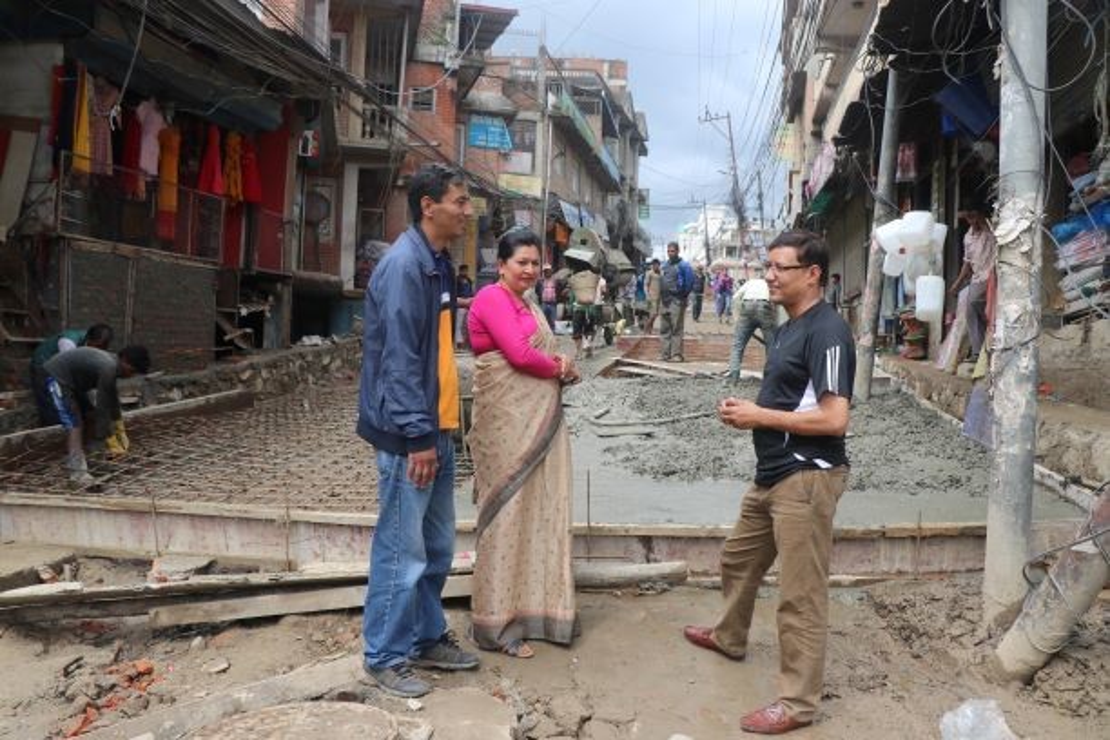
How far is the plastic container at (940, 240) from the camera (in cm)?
771.1
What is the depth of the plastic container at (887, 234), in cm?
777.9
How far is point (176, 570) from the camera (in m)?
4.641
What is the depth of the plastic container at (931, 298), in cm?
727.3
